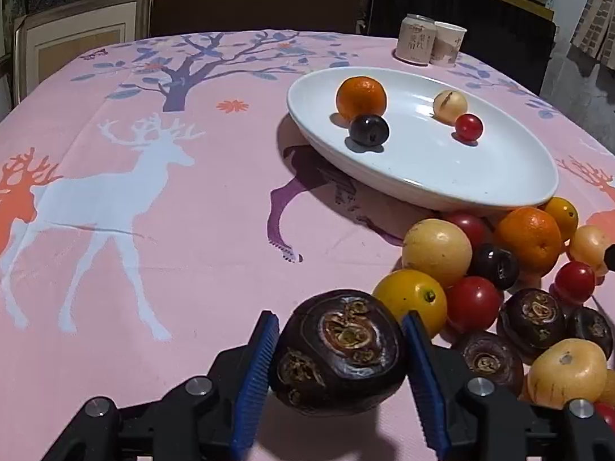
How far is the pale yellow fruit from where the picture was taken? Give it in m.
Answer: ~0.346 m
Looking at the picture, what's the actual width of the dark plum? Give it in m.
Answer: ~0.033 m
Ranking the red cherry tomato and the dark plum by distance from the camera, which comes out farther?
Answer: the red cherry tomato
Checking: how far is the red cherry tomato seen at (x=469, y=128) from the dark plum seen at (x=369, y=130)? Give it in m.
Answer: ~0.121 m
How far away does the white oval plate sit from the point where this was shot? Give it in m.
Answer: ~0.276 m
